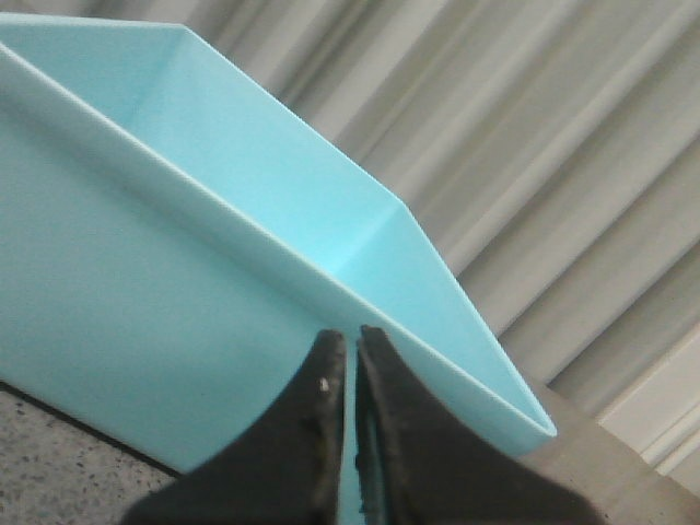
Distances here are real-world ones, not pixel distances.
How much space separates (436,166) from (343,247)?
255mm

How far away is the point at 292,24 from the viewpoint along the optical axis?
62.8 centimetres

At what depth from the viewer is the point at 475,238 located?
2.398 ft

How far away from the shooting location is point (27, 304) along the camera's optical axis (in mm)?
171

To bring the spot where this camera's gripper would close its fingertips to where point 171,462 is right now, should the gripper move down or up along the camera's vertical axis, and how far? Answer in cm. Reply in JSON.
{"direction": "down", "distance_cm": 5.0}

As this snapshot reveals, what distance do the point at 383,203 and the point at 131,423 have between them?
32.3 centimetres

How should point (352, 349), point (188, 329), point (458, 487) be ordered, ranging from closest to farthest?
point (458, 487) < point (352, 349) < point (188, 329)

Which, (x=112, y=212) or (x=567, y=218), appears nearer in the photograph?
(x=112, y=212)

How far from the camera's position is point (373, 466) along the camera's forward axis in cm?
8.0

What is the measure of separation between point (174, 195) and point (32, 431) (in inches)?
3.91

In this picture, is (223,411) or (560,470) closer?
(223,411)

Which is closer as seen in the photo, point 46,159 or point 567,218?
point 46,159

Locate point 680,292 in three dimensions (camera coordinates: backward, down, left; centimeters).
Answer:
(-78.9, 7.5, -47.8)

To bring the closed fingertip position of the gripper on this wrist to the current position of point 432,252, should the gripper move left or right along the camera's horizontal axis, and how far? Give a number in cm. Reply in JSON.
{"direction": "right", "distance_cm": 5.8}

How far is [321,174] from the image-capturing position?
0.468 metres

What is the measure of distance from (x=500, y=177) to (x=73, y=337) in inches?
24.07

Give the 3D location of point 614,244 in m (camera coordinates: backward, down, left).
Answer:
(-0.757, 0.005, -0.367)

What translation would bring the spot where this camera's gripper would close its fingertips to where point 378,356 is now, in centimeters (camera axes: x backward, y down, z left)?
(1.9, -1.2, -0.5)

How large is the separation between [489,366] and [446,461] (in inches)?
8.26

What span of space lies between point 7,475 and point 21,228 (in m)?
0.076

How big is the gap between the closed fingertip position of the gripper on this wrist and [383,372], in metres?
0.029

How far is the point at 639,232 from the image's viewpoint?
754 mm

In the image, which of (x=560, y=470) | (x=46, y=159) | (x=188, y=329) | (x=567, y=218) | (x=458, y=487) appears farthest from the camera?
(x=567, y=218)

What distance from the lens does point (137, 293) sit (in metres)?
0.171

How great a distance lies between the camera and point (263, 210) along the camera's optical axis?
18.63 inches

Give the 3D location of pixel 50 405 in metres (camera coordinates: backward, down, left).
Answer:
(-0.190, 0.057, 0.105)

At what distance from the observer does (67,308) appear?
173 millimetres
